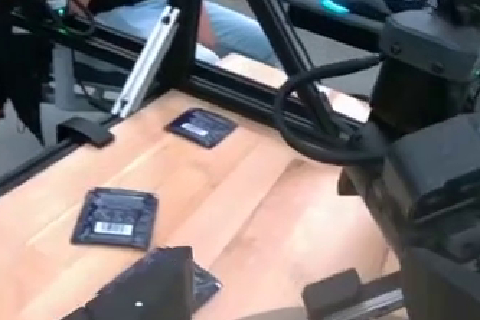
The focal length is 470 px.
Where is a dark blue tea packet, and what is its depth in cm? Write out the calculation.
Location: (198, 126)
Edge pixels: (179, 116), (225, 136)
Apparent size = sqrt((225 - 179)^2 + (136 - 116)^2) = 50 px
True size ≈ 6.5 cm
Distance from the camera = focal length * true size / apparent size = 470 * 6.5 / 50 = 61.1 cm
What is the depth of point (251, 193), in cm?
49.5
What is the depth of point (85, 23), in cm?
70.5
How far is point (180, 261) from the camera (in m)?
0.09
